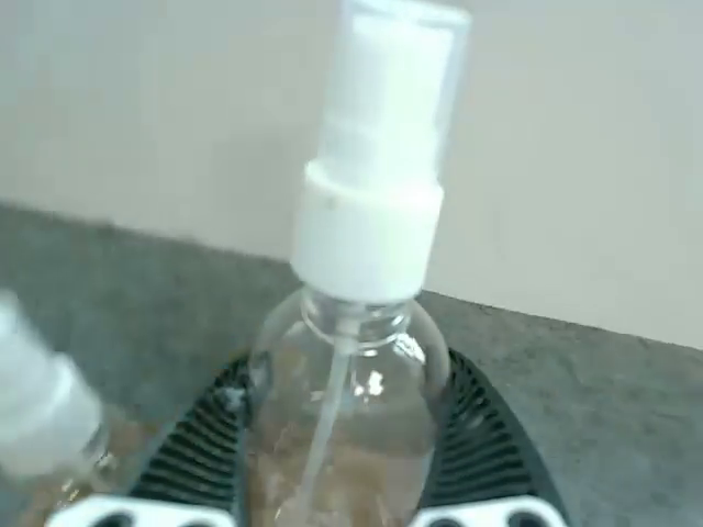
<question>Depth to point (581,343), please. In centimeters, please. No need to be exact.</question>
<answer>Estimated at 31 centimeters.</answer>
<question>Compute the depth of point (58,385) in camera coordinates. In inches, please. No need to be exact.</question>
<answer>I'd estimate 5 inches.</answer>
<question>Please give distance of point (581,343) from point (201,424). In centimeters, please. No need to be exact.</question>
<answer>Roughly 27 centimeters.</answer>
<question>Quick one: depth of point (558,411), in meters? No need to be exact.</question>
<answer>It's about 0.27 meters away.</answer>
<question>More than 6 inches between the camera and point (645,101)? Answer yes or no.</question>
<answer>Yes</answer>
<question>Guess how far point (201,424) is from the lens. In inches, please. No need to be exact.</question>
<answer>The camera is 4 inches from point (201,424).</answer>
